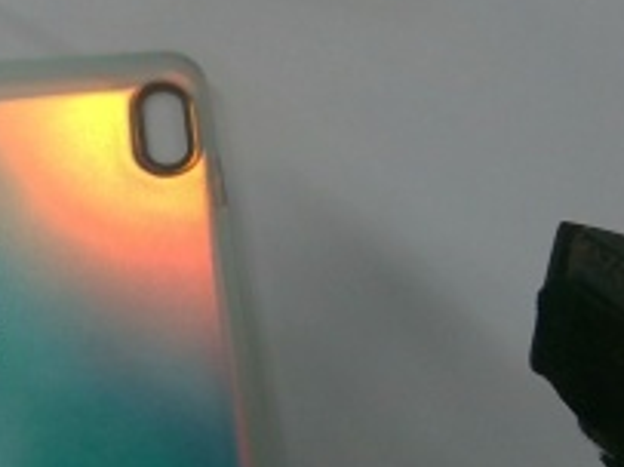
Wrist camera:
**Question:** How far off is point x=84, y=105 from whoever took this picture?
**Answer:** 0.192 metres

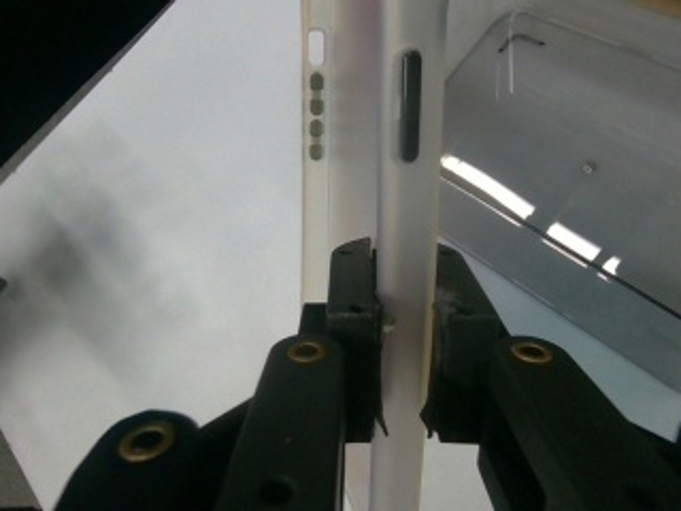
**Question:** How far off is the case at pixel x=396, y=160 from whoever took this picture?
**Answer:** 0.072 metres

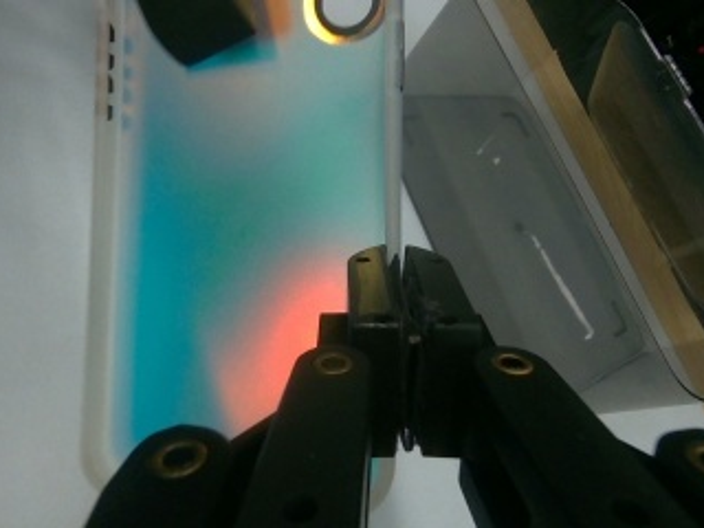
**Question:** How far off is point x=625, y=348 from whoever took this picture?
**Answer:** 0.204 metres

